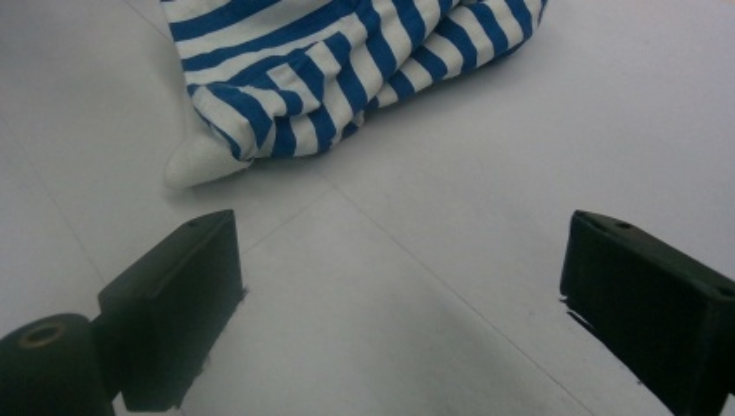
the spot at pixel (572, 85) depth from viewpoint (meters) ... 0.217
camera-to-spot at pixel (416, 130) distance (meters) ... 0.194
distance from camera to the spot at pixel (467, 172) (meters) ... 0.180
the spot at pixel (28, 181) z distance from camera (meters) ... 0.168
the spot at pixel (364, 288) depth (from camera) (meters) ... 0.147
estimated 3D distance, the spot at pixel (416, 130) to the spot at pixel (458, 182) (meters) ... 0.037
